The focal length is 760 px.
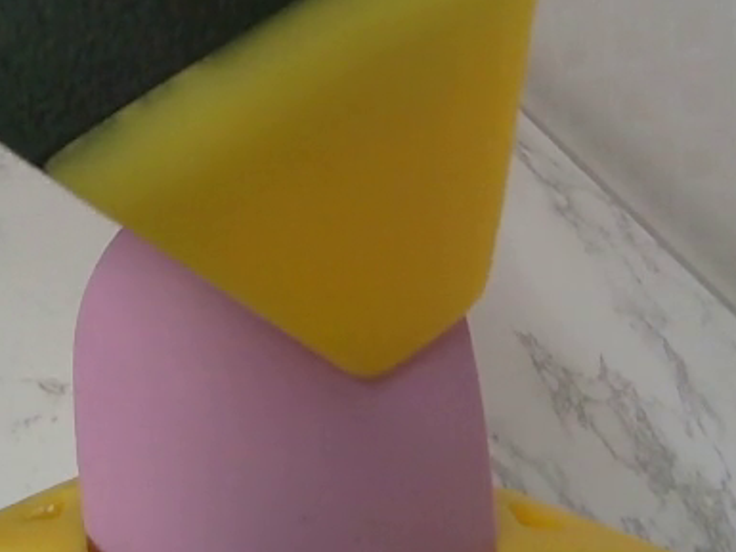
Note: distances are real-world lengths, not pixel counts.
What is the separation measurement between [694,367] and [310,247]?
0.499 meters

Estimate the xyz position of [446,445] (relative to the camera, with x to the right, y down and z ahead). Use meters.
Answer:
(0.007, 0.017, 0.076)

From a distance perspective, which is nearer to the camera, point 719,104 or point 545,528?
point 545,528

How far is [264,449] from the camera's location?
6.9 cm

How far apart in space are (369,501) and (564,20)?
0.598 meters

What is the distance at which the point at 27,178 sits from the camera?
417 mm

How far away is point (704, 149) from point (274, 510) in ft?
1.845

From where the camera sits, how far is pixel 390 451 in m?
0.074

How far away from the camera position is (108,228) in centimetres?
41.6

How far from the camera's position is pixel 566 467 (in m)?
0.425

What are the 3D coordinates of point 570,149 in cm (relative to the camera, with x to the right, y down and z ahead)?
(16.1, -10.2, 62.3)

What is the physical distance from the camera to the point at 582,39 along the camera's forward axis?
0.599m

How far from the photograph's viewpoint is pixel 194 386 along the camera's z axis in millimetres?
70

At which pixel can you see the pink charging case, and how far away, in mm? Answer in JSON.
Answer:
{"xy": [287, 497], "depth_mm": 69}

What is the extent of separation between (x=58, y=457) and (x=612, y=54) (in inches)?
18.99

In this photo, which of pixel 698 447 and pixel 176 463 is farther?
pixel 698 447

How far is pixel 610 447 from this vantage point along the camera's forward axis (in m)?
0.443

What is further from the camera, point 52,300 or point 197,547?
point 52,300
